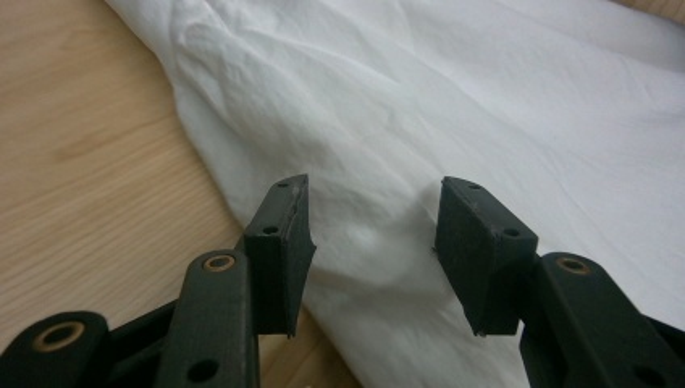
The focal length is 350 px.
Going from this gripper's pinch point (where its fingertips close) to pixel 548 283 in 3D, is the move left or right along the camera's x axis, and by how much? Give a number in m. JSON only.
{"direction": "right", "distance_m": 0.029}

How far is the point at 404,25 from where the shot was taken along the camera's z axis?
220 millimetres

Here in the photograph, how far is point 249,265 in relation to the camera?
72 mm

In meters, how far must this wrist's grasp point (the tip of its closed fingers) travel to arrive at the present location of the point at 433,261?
0.024

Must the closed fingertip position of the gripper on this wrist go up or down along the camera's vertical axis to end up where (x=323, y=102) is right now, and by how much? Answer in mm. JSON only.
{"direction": "up", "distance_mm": 49}

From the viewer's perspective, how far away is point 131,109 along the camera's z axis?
15.1cm

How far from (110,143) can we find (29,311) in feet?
0.217

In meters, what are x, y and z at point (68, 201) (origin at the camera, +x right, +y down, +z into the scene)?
(-0.100, 0.003, 0.127)

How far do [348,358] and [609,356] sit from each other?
0.068m

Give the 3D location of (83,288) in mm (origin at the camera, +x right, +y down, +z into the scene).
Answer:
(-85, 31, 113)

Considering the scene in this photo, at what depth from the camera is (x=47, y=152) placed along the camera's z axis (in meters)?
0.135

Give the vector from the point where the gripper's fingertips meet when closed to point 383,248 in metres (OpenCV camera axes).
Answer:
(0.005, 0.011, 0.008)

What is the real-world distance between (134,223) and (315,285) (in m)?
0.070

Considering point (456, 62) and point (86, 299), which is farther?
point (456, 62)

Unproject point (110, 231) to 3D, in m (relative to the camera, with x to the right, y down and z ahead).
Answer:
(-0.082, 0.013, 0.124)

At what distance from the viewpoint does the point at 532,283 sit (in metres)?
0.071

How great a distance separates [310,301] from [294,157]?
5.5 cm

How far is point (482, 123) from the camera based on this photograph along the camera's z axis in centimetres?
18.9

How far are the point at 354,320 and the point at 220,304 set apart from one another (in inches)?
2.20

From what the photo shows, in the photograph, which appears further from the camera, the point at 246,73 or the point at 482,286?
the point at 246,73

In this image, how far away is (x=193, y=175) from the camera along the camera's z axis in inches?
5.48

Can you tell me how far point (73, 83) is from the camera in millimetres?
153

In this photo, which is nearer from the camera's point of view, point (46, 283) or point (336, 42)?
point (46, 283)

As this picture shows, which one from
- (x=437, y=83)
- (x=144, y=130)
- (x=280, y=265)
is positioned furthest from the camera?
(x=437, y=83)

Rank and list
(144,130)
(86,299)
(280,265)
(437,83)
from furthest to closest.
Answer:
(437,83) → (144,130) → (86,299) → (280,265)

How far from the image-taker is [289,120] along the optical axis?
143 mm
